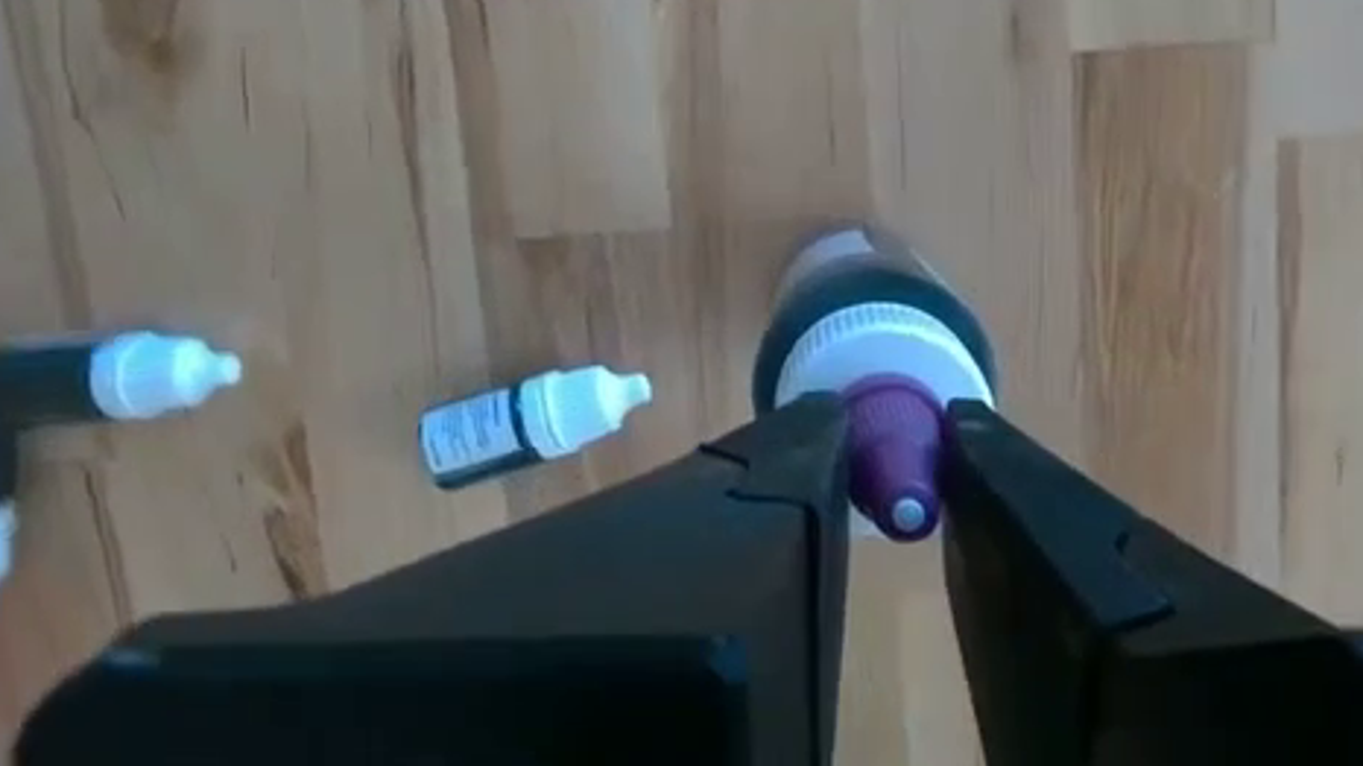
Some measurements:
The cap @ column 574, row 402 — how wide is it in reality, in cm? 1.5 cm or so.
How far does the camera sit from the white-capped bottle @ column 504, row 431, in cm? Looks like 19.5 cm.
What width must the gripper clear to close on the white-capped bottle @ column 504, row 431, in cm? 1.7 cm, roughly.
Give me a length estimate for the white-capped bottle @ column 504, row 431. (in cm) About 4.8 cm, I think.
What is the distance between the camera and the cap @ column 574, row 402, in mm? I'd estimate 198 mm.
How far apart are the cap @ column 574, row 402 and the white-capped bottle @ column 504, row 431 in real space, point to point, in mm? ~15 mm
